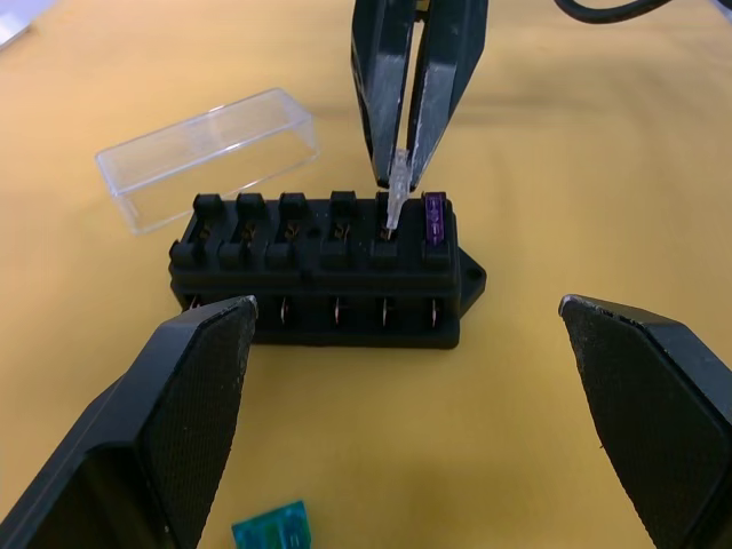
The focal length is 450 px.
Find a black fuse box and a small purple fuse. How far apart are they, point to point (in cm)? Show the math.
Black fuse box: at (334, 280), depth ≈ 14.1 cm
Small purple fuse: at (432, 199), depth ≈ 14.0 cm
Offset across the image ≈ 4.0 cm
Depth offset = 14.1 - 14.0 = 0.1 cm
Straight-line distance = √(offset across the image² + depth offset²) = √(4.0² + 0.1²) = 4.0 cm
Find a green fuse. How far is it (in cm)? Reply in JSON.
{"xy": [280, 528], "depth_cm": 11.4}
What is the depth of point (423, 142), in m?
0.120
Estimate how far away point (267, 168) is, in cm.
21.8
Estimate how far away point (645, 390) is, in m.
0.071
